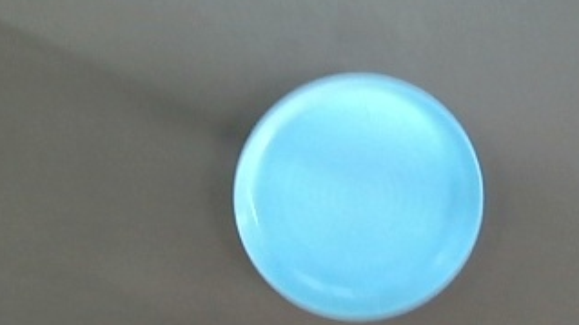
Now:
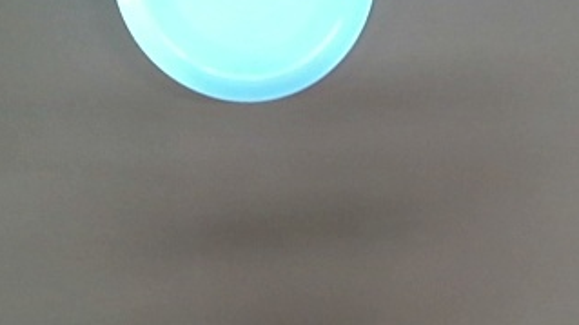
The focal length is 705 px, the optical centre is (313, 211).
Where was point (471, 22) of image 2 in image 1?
[539, 311]
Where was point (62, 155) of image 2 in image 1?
[128, 289]
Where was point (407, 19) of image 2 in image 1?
[484, 288]
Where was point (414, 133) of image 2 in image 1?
out of view
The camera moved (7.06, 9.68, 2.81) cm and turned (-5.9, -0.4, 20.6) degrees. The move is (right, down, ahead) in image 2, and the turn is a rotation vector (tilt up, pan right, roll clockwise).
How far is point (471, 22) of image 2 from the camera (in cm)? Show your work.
In image 1: (539, 311)
Lens distortion: small
With the camera's turn undone = (539, 311) rotated by (5.9, 0.4, -20.6) degrees = (551, 153)
Shift in y = 153 - 22 = 131 px
Pixels from centre = 153 - 211 = -58 px
Depth = (focal length * move down - pixels from centre * move ahead) / shift = (705 * 9.68 - (-58) * 2.81) / 131 = (6824.4 - (-162.98)) / 131 = 6987.38 / 131 = 53.3 cm
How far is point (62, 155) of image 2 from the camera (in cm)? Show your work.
In image 1: (128, 289)
Lens distortion: small
With the camera's turn undone = (128, 289) rotated by (5.9, 0.4, -20.6) degrees = (161, 276)
Shift in y = 276 - 155 = 121 px
Pixels from centre = 276 - 211 = 65 px
Depth = (focal length * move down - pixels from centre * move ahead) / shift = (705 * 9.68 - 65 * 2.81) / 121 = (6824.4 - 182.65) / 121 = 6641.75 / 121 = 54.9 cm
